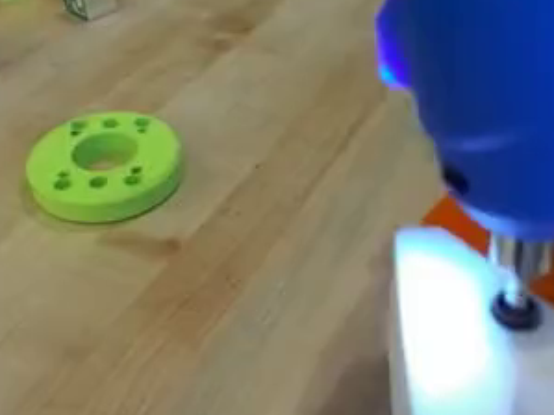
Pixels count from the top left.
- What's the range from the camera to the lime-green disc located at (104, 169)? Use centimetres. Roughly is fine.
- Around 42 centimetres.
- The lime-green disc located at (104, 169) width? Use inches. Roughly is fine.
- Probably around 3 inches.
